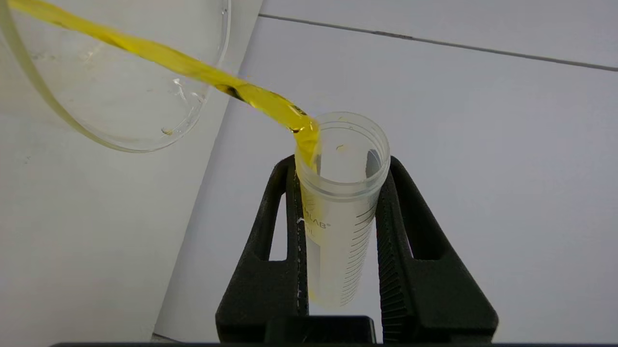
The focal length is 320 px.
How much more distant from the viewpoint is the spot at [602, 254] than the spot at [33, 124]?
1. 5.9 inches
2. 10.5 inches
1. 5.9 inches
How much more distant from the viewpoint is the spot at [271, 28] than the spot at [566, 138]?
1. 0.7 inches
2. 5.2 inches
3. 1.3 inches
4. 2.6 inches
4. 2.6 inches
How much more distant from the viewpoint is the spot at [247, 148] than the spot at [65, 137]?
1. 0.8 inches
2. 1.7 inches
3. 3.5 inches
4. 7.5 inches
4. 7.5 inches
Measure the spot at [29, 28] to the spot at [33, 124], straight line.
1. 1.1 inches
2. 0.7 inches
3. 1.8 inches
3. 1.8 inches
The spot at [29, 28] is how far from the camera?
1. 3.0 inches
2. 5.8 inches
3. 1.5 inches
2. 5.8 inches
